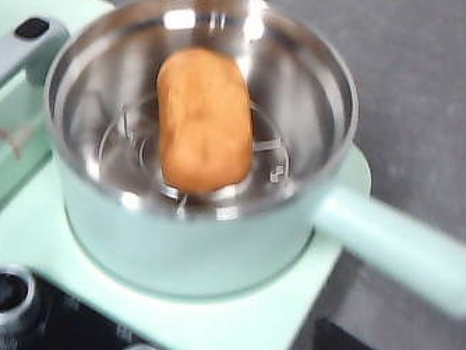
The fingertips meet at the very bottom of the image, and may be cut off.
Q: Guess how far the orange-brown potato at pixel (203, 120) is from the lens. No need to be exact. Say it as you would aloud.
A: three hundred ten millimetres
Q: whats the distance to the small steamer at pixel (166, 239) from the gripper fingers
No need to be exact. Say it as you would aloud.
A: one hundred seventy millimetres
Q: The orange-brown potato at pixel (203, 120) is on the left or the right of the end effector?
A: right
